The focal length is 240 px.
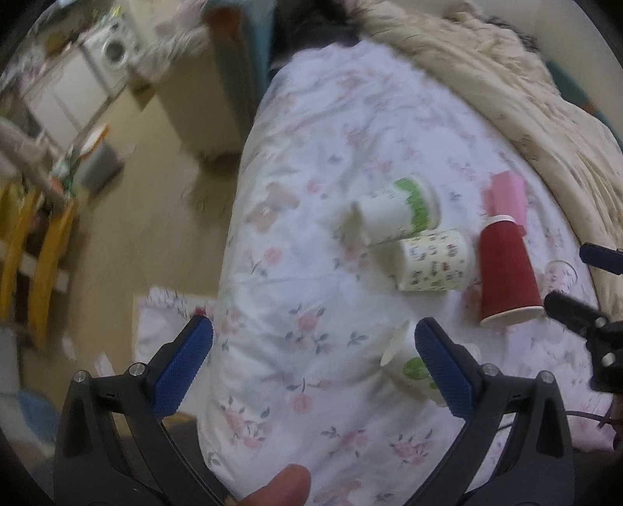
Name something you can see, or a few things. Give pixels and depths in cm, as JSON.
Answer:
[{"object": "tan floor", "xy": [156, 195], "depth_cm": 87.9}]

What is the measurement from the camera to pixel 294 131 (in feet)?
1.04

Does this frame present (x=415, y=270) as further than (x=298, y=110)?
No

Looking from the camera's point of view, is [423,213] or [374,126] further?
[374,126]

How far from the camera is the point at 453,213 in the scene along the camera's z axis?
295 millimetres

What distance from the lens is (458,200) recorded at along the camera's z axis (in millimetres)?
303

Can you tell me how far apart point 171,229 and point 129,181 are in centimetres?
48.0

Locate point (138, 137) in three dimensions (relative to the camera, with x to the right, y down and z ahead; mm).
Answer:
(-1064, -686, 1052)

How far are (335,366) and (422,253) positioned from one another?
140mm

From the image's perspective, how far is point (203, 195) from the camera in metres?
0.87

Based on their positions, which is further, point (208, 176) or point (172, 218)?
point (208, 176)

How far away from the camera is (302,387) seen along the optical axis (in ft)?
0.68

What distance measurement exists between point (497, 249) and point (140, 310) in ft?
2.62

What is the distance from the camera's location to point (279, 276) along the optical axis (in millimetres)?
236

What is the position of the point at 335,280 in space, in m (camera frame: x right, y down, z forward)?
(0.024, 0.032, 0.251)

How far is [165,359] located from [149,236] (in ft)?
3.15

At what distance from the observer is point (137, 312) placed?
1.768 feet

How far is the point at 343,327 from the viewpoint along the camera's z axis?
0.23 m
